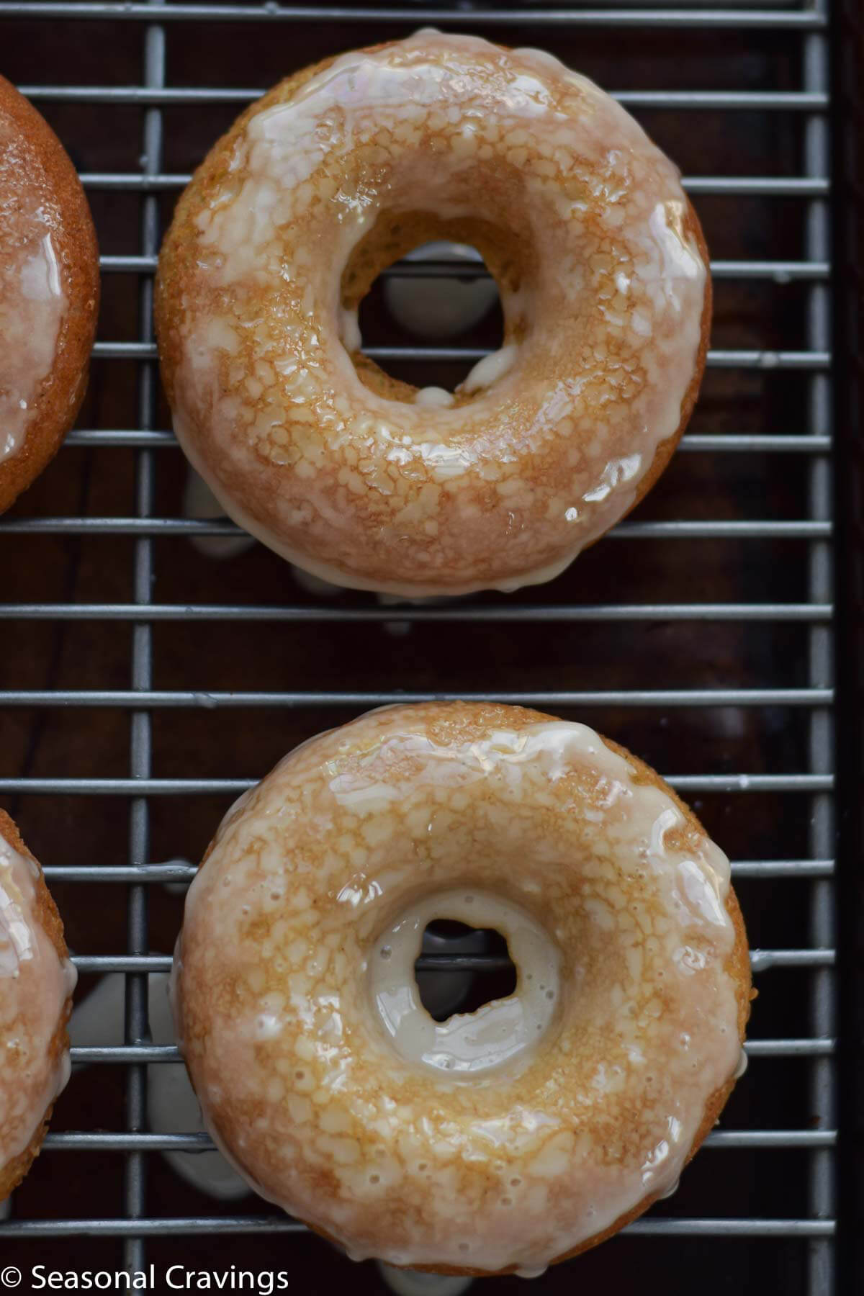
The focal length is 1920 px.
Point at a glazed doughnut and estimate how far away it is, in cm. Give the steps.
Location: (489, 1076)
Endpoints: (193, 881), (729, 1091)
Span in the image = √((729 - 193)² + (1091 - 881)²) = 576 px
True span ≈ 8.0 cm
Distance = focal length × true span / span in the image = 1920 × 8.0 / 576 = 26.7 cm
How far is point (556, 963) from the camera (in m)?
0.277
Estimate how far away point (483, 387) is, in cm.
28.5
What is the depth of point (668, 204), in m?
0.279
